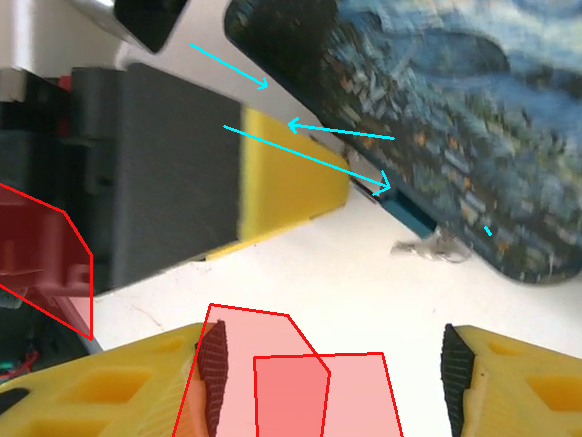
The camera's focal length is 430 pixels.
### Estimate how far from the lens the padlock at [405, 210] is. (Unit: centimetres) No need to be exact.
Approx. 17 cm.

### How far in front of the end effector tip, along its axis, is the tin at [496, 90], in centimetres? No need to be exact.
Approx. 5 cm.

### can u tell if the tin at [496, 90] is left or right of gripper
Right.

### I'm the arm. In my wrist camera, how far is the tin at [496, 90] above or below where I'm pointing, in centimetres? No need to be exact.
4 cm up.

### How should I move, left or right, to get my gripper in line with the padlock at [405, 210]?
Right.

